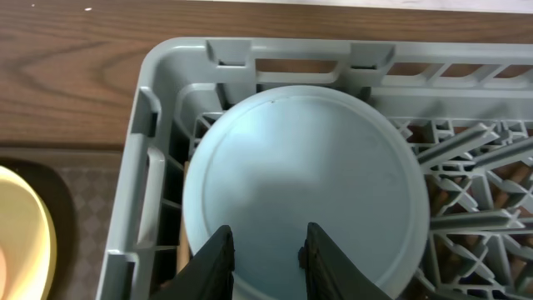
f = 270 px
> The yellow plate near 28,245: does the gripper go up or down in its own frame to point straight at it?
down
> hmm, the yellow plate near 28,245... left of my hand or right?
left
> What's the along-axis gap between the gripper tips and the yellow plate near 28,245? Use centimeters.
approx. 9.6cm
